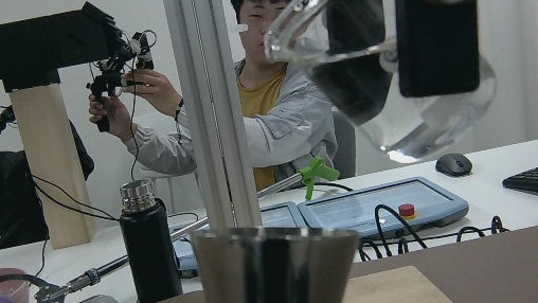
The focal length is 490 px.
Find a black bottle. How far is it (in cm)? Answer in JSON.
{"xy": [144, 224], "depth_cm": 72.5}
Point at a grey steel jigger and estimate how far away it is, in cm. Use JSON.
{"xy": [273, 282], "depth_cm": 11.4}
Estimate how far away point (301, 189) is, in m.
1.264
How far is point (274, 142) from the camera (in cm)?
124.2
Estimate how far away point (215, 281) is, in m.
0.122
